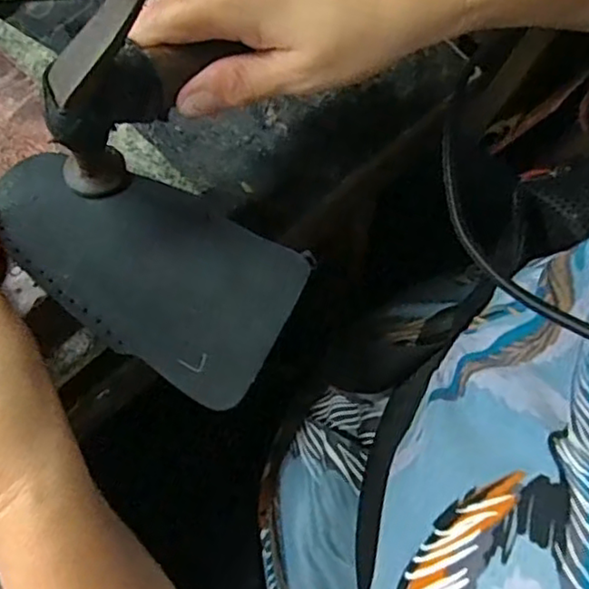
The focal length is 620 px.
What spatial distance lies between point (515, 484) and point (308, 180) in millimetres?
188

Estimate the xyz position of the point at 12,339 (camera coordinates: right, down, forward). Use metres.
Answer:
(-0.101, 0.016, 0.216)

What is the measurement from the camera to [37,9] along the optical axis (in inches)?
14.50

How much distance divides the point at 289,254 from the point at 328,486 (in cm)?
14.8

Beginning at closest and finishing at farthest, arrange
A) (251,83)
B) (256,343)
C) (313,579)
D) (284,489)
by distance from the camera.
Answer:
(251,83) < (256,343) < (313,579) < (284,489)

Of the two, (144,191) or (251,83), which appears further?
(144,191)

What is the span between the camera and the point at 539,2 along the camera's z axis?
0.262 m

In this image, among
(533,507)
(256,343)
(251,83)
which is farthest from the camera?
(256,343)

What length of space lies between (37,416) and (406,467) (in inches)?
6.20

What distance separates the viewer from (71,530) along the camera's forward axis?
0.210 meters

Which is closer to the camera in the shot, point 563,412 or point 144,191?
point 563,412

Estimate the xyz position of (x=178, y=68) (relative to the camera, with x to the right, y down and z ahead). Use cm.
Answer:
(-4.9, -9.5, 25.3)

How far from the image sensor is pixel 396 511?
0.864 ft

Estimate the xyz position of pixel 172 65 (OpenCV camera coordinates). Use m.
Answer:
(-0.051, -0.096, 0.252)

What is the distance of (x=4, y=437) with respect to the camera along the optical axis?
0.203 meters

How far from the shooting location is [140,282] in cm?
28.4

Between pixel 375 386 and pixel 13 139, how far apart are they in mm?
235

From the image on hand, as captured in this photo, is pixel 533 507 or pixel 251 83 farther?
pixel 251 83

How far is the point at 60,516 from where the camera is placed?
0.683 feet

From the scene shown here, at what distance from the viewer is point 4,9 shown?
0.365 meters

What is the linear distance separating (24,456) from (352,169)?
22.6 centimetres

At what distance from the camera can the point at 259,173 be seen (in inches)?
13.72

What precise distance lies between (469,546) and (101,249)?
0.192 metres
